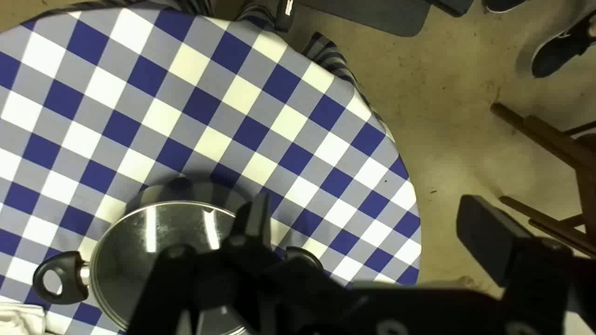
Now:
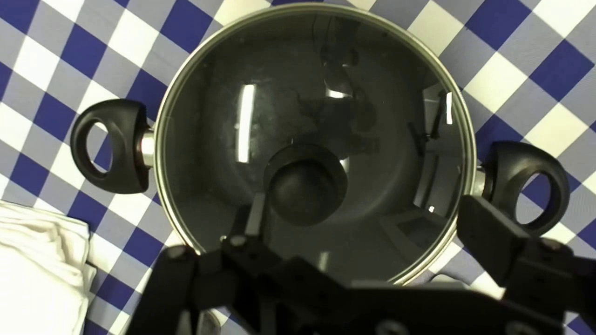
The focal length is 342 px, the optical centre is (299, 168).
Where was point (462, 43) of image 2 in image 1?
[277, 174]
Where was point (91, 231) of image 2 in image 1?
[46, 310]
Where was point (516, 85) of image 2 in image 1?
[313, 192]
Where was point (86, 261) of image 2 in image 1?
[45, 331]
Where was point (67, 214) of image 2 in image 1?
[24, 302]
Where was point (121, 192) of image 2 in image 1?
[71, 302]
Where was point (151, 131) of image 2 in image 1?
[86, 265]
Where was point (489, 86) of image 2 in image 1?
[298, 194]
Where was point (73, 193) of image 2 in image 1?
[26, 288]
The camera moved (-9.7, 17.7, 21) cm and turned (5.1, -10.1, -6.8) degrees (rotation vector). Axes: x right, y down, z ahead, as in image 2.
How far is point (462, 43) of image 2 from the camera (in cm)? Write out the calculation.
In image 1: (277, 174)
Lens distortion: small
Without the rotation = (277, 174) rotated by (-5.1, 10.1, 6.8) degrees = (335, 206)
Disparity in y = 206 - 43 = 163 px
Pixels from centre = 206 - 168 = 38 px
Depth = (focal length × move down - pixels from centre × move ahead) / disparity = (342 × 17.7 - 38 × 21) / 163 = (6053.4 - 798) / 163 = 5255.4 / 163 = 32.2 cm
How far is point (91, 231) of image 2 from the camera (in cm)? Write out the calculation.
In image 1: (46, 310)
Lens distortion: small
Without the rotation = (46, 310) rotated by (-5.1, 10.1, 6.8) degrees = (107, 303)
Disparity in y = 303 - 231 = 72 px
Pixels from centre = 303 - 168 = 135 px
Depth = (focal length × move down - pixels from centre × move ahead) / disparity = (342 × 17.7 - 135 × 21) / 72 = (6053.4 - 2835) / 72 = 3218.4 / 72 = 44.7 cm
